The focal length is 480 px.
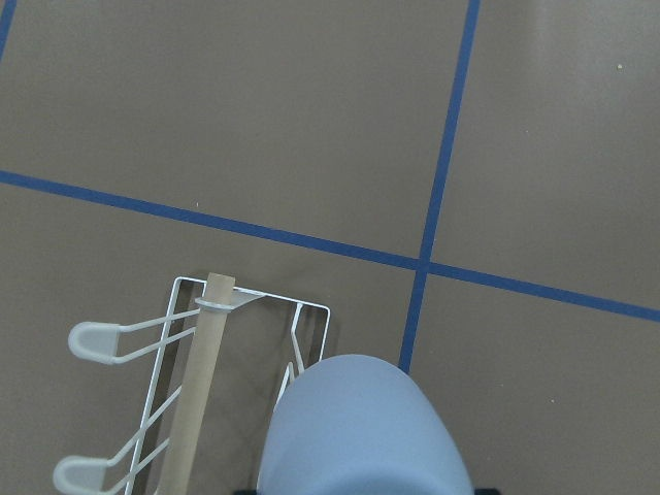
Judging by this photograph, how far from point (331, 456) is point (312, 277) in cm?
28.8

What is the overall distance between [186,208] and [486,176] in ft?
0.863

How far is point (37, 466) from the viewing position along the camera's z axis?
0.396 meters

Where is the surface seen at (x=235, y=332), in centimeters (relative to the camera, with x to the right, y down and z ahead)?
(-8.0, 7.0, 40.5)

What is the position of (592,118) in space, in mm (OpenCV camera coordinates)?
(234, -117, 425)

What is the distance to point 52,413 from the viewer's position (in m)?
0.401

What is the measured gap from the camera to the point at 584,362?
0.411 metres

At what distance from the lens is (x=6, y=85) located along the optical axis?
41.9cm

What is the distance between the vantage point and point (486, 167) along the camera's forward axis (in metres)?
0.421

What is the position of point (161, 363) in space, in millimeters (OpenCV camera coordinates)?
(-141, 95, 400)

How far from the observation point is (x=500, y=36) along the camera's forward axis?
1.406 feet

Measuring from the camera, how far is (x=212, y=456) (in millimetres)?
398

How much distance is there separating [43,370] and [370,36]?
40.4 cm

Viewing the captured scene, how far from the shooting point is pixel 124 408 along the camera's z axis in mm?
402

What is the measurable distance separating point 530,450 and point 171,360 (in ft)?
1.026

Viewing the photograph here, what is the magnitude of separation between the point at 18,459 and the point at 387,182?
38.9 centimetres

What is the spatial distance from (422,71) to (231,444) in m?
0.361

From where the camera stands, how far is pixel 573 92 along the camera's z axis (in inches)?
16.79
